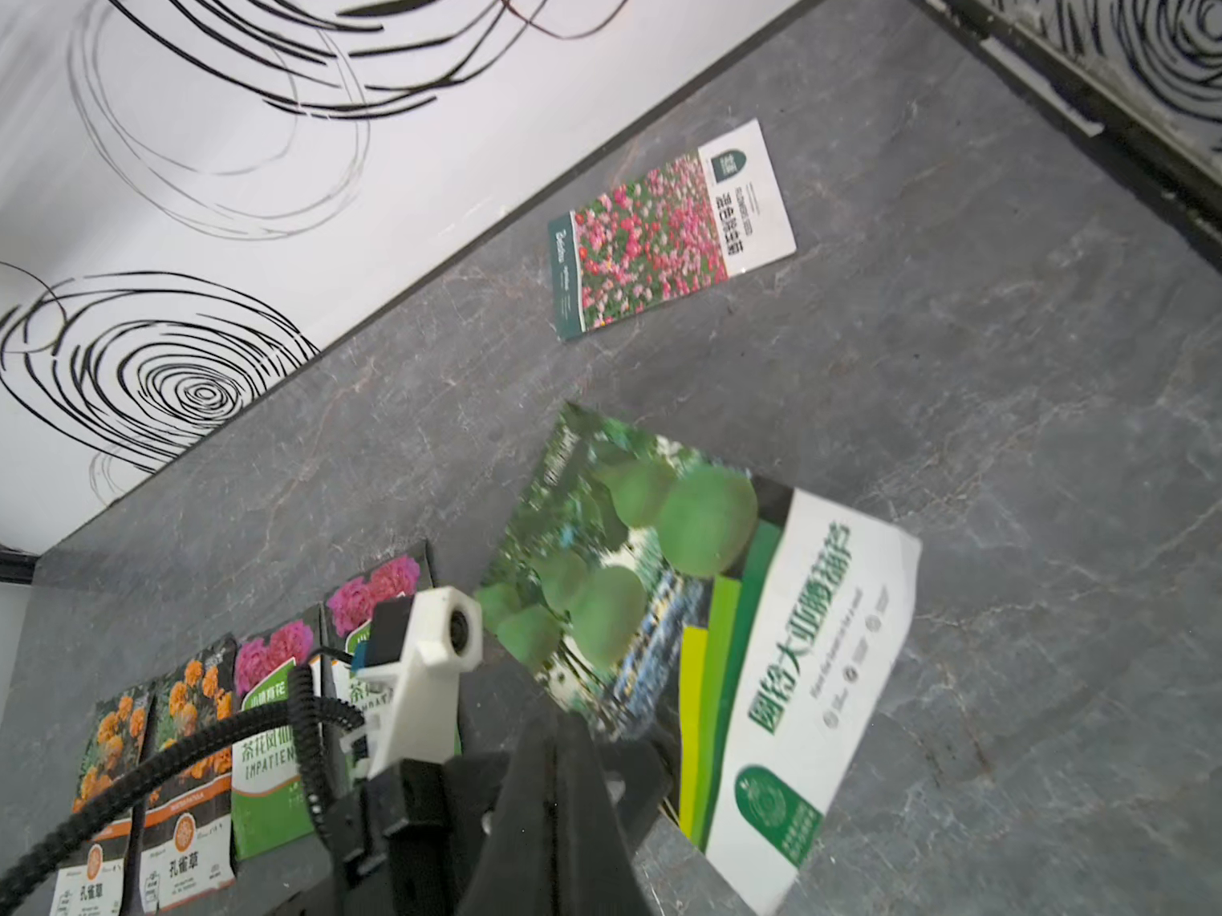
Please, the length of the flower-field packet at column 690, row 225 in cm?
Estimated 17.5cm.

